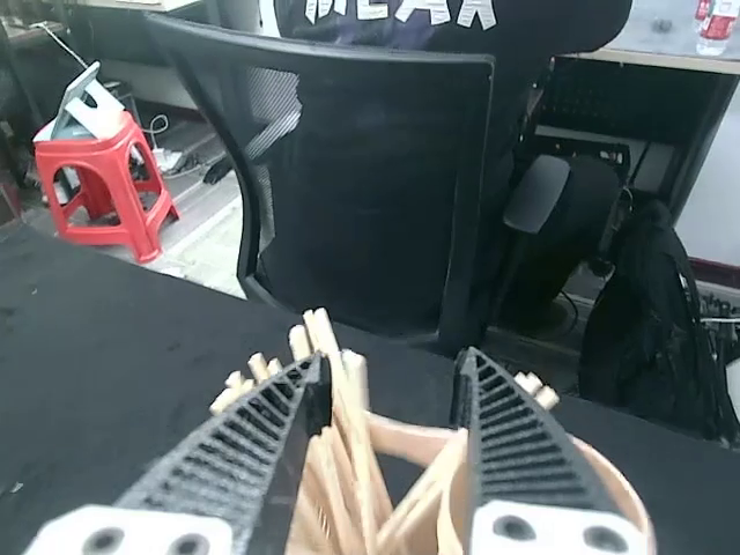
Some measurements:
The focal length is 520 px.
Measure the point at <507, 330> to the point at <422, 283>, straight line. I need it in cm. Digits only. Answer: 59
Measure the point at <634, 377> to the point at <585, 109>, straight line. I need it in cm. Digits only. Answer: 64
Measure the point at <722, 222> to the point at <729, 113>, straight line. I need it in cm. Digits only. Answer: 31
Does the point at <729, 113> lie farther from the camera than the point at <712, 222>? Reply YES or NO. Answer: NO.
